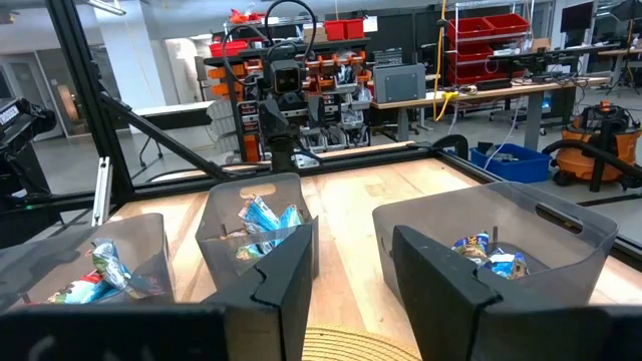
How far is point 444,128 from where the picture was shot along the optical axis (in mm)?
3449

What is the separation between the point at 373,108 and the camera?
2454 mm

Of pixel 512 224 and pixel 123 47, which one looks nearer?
pixel 512 224

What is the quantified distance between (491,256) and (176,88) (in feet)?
16.10

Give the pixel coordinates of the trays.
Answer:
(256, 226)

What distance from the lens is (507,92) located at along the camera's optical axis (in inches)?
90.87

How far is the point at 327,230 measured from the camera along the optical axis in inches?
19.93

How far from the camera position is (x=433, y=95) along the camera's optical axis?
2.40m

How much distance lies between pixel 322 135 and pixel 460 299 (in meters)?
2.45

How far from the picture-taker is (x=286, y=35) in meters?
2.54

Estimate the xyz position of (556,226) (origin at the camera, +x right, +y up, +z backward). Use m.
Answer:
(0.252, -0.047, -0.347)

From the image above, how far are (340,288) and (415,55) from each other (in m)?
4.07

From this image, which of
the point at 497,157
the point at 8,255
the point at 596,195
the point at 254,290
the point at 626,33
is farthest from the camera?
the point at 626,33

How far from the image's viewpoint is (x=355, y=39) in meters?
2.17

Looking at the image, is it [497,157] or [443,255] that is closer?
[443,255]

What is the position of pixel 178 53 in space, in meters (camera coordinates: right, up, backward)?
(-1.965, 1.754, -4.402)

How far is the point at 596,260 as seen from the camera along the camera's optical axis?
28.3 centimetres

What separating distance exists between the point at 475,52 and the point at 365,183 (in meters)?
3.65
